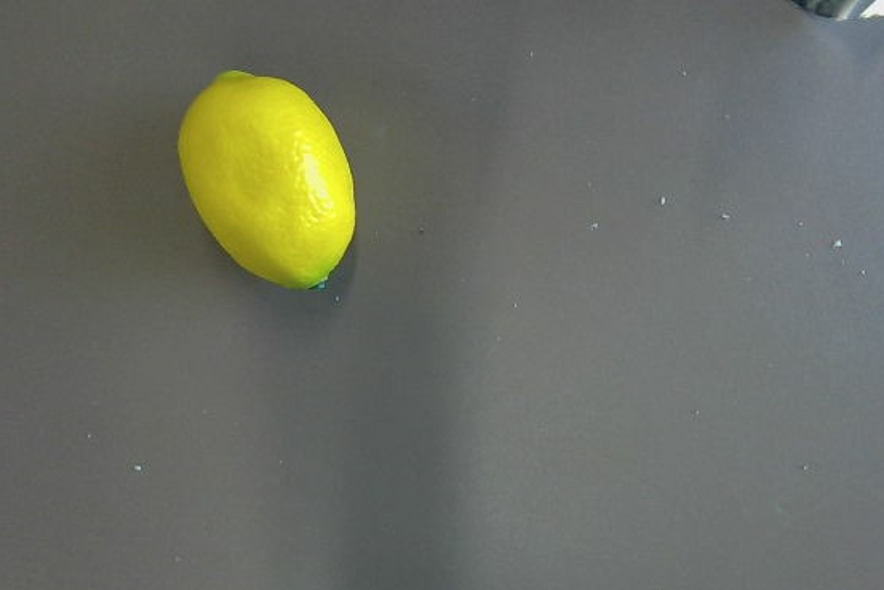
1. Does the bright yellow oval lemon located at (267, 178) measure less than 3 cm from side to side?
nope
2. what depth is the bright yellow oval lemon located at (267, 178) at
28.3 cm
